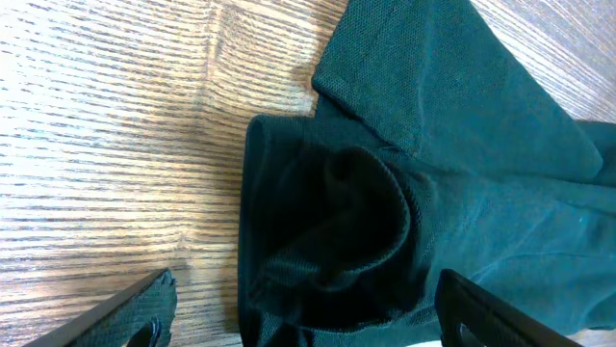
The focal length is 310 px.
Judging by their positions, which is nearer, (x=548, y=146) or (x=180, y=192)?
(x=180, y=192)

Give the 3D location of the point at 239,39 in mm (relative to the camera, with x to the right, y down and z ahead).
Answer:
(-23, -44, 102)

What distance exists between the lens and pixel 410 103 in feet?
0.455

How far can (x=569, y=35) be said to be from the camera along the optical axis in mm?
196

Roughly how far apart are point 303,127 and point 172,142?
0.045 meters

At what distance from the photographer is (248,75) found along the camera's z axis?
10.5 centimetres

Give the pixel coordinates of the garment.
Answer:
(337, 222)

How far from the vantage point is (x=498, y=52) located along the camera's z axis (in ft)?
0.524

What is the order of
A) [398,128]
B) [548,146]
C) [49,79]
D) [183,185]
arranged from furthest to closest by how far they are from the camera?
[548,146], [398,128], [183,185], [49,79]

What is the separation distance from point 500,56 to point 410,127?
0.229 feet

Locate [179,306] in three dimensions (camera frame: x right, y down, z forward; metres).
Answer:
(-0.045, 0.046, 0.108)

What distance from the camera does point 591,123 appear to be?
229 mm

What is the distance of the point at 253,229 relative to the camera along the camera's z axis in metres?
0.113

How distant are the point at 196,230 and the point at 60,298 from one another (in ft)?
0.137

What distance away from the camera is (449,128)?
15.8 cm

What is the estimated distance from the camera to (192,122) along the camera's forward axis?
0.100m

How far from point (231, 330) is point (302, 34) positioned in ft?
0.374

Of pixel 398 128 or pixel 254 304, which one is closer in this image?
pixel 254 304
